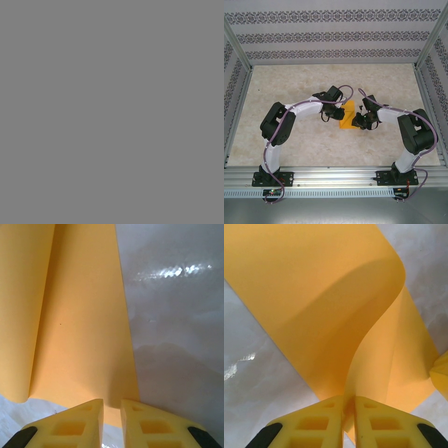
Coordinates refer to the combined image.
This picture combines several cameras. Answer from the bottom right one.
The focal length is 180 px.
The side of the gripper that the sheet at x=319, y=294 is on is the left.
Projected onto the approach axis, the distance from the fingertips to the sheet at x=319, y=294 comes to 44 mm.
